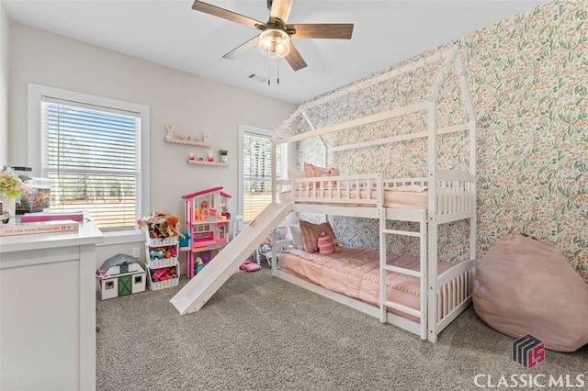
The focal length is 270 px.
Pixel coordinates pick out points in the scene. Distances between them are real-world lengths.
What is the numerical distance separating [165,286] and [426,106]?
321 centimetres

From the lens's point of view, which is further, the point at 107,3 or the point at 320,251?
the point at 320,251

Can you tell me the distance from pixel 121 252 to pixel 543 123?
4503 mm

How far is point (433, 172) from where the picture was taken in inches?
81.1

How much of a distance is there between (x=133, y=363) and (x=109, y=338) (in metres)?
0.45

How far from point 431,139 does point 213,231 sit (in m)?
2.80

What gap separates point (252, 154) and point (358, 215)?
2351mm

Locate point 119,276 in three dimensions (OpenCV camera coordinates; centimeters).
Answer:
(-183, 85, 282)

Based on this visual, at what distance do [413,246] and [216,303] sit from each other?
2.35 metres

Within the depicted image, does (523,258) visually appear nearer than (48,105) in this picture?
Yes

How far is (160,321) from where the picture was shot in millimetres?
2301

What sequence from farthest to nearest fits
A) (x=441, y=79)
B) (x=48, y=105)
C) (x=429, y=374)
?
(x=48, y=105)
(x=441, y=79)
(x=429, y=374)

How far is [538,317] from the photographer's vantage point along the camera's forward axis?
6.40 ft

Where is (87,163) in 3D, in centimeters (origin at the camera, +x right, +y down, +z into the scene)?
(-228, -35, 297)

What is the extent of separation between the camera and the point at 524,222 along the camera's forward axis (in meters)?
2.48

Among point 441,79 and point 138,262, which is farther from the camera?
point 138,262

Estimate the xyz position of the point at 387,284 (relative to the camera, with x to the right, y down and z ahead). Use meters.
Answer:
(0.83, 0.79, 2.39)

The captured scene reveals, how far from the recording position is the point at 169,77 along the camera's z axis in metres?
3.44

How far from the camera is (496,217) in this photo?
2637mm

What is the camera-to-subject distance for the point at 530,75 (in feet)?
7.98

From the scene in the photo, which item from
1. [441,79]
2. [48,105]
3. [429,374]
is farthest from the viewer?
[48,105]

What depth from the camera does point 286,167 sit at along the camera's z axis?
481cm

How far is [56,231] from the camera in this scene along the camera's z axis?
103 centimetres
